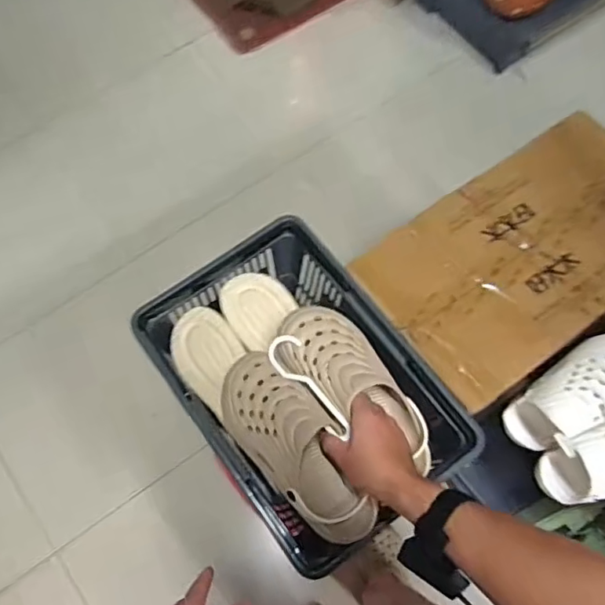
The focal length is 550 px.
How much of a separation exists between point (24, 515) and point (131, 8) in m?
1.832

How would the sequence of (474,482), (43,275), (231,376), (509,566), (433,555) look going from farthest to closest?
(43,275) → (474,482) → (231,376) → (433,555) → (509,566)

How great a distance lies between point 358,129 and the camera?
2074 mm

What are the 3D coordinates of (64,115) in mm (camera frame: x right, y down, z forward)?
(-855, -660, 2043)

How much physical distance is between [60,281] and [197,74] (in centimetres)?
92.4

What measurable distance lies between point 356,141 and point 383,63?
274mm

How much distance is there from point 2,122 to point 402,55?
1402 mm

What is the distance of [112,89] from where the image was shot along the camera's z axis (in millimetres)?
2118

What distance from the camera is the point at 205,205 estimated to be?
2191 mm

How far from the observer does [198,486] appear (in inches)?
56.96

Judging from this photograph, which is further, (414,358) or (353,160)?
(353,160)

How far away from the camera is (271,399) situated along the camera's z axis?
675mm

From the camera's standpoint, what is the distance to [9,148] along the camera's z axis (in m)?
1.961

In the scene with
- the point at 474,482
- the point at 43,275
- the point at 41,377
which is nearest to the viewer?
the point at 474,482

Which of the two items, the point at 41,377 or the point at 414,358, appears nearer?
the point at 414,358

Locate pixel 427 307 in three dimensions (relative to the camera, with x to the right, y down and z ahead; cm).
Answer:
(20.2, 1.1, 91.2)

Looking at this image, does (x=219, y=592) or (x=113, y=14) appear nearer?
(x=219, y=592)

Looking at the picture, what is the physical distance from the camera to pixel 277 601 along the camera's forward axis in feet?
4.377

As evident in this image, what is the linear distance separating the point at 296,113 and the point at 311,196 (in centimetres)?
30.4

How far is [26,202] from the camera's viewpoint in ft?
6.430

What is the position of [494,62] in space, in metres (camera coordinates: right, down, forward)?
(0.674, -0.833, 2.090)

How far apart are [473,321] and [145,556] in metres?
1.084

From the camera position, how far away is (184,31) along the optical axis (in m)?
2.181
